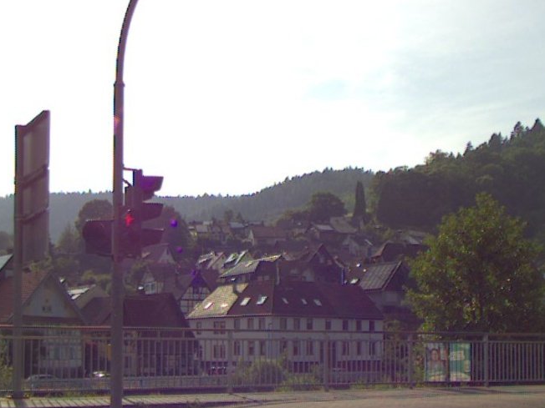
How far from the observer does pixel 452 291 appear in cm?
2654

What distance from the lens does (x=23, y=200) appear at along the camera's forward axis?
14116 millimetres

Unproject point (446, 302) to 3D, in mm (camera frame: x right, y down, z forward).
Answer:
(5452, 3006, 26208)

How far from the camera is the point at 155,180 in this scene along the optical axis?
36.8ft

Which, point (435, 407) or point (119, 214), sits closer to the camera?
point (119, 214)

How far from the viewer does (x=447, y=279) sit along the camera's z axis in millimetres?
26528

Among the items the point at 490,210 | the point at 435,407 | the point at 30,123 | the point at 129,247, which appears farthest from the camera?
the point at 490,210

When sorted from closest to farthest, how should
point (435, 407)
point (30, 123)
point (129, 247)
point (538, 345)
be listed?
point (129, 247) → point (435, 407) → point (30, 123) → point (538, 345)

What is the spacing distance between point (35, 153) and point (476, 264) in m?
16.1

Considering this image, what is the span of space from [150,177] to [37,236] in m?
3.27

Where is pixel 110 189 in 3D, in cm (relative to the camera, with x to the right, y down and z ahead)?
(-219, -18, 1108)

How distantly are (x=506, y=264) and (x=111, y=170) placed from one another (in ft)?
58.8

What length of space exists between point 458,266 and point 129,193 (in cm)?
1620

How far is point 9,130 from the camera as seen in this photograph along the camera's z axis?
557 inches

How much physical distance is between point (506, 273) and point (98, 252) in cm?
1902

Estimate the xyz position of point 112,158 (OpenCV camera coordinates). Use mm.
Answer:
(-2165, -574, 11077)

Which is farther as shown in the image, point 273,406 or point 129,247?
point 273,406

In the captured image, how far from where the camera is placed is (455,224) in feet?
90.4

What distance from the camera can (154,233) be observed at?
11055 millimetres

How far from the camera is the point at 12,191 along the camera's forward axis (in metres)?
14.1

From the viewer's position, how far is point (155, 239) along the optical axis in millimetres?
11503

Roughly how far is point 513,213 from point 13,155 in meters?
17.8

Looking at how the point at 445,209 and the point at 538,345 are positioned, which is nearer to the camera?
the point at 538,345
